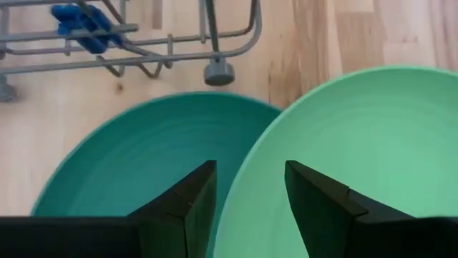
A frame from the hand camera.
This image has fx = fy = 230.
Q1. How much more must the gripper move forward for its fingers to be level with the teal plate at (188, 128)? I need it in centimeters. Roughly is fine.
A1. 10cm

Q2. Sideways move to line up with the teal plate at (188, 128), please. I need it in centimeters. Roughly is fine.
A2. left by 5cm

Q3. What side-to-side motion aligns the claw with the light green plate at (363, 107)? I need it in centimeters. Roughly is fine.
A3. right by 8cm

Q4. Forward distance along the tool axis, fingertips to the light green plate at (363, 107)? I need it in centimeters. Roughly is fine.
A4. 7cm

